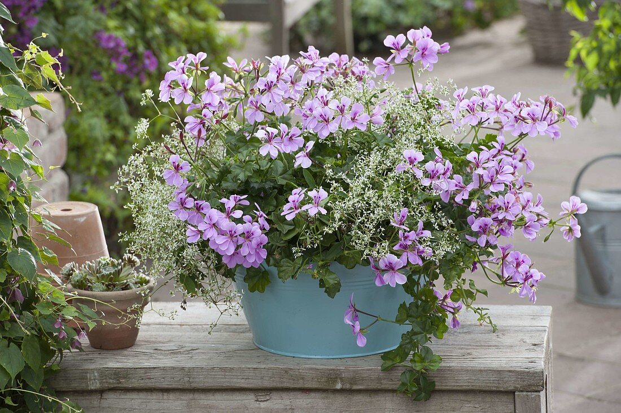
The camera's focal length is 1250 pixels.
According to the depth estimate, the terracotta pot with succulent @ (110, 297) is 2.3 m from the camera.
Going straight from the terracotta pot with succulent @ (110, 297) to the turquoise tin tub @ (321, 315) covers 0.4 m.
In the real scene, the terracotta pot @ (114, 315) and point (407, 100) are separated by 0.7 m, point to point.
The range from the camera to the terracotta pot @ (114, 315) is 2.3 m.
